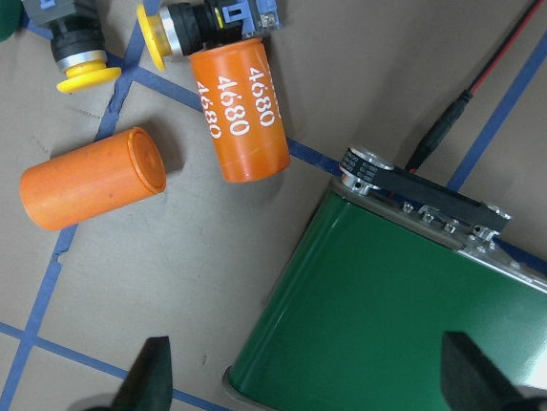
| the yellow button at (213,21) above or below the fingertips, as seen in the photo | above |
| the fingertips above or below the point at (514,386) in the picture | above |
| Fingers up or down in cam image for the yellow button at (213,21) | up |
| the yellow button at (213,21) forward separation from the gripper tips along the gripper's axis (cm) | 10.8 |
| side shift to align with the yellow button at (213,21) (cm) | left: 4.4 |
